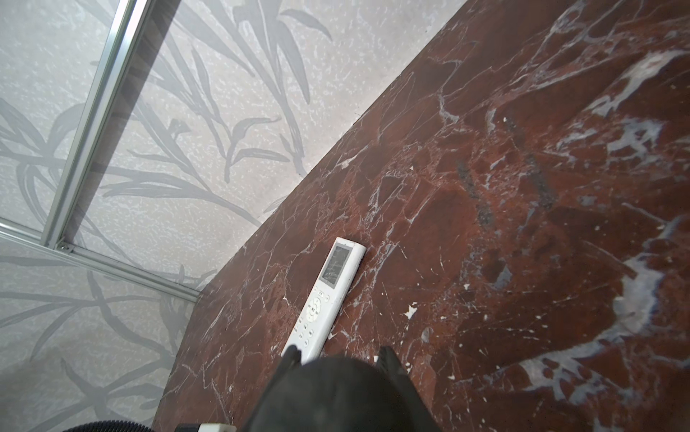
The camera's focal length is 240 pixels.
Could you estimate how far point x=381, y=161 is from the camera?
36.7 centimeters

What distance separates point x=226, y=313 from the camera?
54.4 centimeters

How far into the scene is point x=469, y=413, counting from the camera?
15.3 centimeters

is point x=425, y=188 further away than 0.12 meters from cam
yes

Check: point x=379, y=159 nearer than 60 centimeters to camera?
yes

